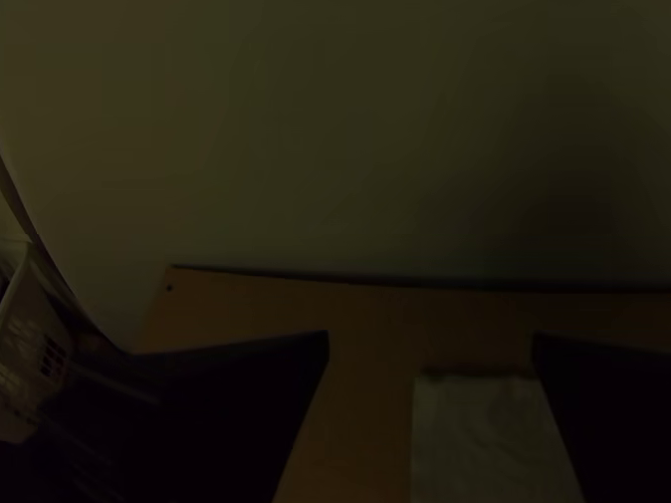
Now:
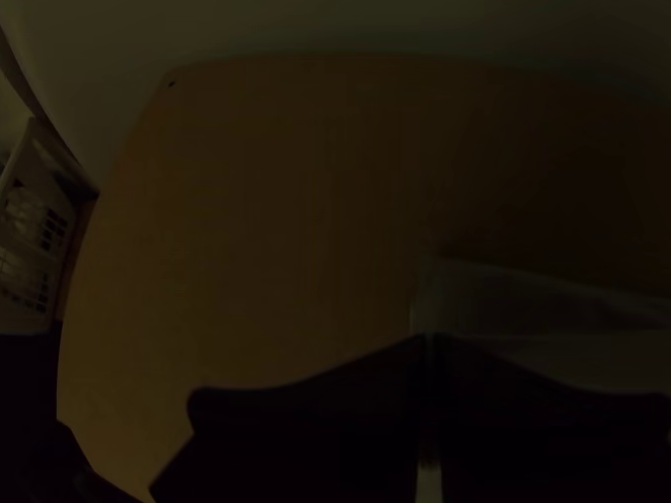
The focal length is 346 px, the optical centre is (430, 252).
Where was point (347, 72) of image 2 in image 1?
[331, 303]
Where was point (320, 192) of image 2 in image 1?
[322, 433]
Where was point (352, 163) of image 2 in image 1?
[346, 407]
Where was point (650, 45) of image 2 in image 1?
[609, 234]
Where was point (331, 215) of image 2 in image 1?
[333, 454]
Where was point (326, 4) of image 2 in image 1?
[305, 233]
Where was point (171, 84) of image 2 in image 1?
[168, 283]
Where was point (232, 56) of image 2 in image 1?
[222, 264]
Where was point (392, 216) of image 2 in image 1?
[383, 454]
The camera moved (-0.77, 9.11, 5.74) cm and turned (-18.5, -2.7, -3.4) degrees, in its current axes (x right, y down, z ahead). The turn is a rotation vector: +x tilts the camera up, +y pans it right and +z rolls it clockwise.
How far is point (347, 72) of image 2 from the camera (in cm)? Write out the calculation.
Match in image 1: (331, 303)
Lens distortion: too large to triangulate
Depth by eye: about 25.2 cm
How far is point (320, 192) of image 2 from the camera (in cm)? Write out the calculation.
Match in image 1: (322, 433)
Lens distortion: too large to triangulate
Depth by eye: about 20.5 cm
